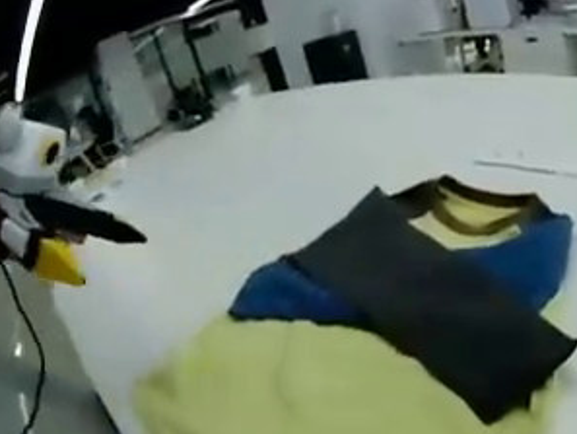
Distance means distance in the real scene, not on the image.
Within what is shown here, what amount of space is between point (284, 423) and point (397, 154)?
20.51 inches

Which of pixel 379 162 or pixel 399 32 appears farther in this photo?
pixel 399 32

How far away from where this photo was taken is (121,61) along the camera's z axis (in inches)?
228.46

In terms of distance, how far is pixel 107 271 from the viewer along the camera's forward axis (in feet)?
2.362

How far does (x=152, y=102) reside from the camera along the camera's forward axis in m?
6.197

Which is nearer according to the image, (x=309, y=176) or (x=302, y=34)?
(x=309, y=176)

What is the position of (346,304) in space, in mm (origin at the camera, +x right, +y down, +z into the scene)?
(53, 81, 372)

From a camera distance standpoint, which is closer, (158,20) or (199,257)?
(199,257)

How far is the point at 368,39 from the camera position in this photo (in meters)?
2.881

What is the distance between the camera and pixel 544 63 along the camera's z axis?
6.381 ft

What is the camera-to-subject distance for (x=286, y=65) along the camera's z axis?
3607 mm

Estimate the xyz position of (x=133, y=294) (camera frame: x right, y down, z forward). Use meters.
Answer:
(-0.242, 0.108, 0.594)

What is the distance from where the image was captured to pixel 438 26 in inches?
95.29

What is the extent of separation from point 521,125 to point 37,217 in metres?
0.741

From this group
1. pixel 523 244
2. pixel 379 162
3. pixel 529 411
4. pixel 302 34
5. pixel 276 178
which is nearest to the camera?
pixel 529 411

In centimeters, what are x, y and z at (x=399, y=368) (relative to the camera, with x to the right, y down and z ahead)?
(8.3, 11.7, 29.4)

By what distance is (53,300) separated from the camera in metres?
0.720

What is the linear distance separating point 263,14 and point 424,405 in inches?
149.24

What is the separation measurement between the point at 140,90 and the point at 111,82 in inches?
20.20

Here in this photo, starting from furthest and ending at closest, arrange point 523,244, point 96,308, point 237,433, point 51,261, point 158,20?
point 158,20, point 96,308, point 523,244, point 237,433, point 51,261

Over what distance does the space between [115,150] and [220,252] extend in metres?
5.693

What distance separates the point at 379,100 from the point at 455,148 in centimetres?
50.0

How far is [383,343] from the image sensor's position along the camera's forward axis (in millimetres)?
325
